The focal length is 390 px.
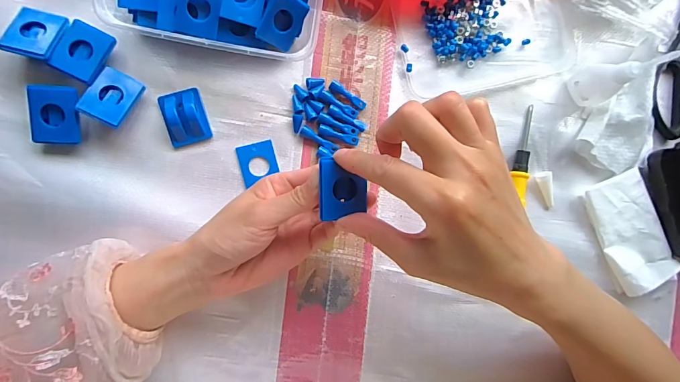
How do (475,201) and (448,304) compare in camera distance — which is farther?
(448,304)

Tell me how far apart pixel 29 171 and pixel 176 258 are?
0.146 meters

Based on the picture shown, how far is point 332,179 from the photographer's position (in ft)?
0.865

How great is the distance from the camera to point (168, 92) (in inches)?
12.91

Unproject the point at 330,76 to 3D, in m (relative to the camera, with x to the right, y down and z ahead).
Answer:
(-0.008, -0.104, 0.350)

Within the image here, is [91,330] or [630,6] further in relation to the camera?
[630,6]

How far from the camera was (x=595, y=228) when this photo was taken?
38.6 centimetres

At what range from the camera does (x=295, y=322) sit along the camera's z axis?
1.131 feet

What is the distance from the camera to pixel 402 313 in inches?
14.16

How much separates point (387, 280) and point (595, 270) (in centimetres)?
21.6

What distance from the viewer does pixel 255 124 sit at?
341 millimetres

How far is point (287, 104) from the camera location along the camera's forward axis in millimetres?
344

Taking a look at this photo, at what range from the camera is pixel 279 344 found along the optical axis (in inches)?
13.49

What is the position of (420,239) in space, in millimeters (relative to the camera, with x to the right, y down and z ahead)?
(49, 30, 238)

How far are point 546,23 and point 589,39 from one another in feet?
0.176

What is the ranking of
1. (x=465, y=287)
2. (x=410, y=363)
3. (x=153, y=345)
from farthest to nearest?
(x=410, y=363) > (x=153, y=345) > (x=465, y=287)

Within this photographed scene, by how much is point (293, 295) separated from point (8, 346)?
19.5 centimetres

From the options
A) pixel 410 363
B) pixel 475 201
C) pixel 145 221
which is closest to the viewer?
pixel 475 201

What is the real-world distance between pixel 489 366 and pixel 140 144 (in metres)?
0.378

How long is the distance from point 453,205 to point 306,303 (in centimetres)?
19.1

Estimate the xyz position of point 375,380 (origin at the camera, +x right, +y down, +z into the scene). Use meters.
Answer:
(0.032, 0.174, 0.355)

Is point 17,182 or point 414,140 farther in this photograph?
point 17,182

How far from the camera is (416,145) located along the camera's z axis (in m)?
0.220
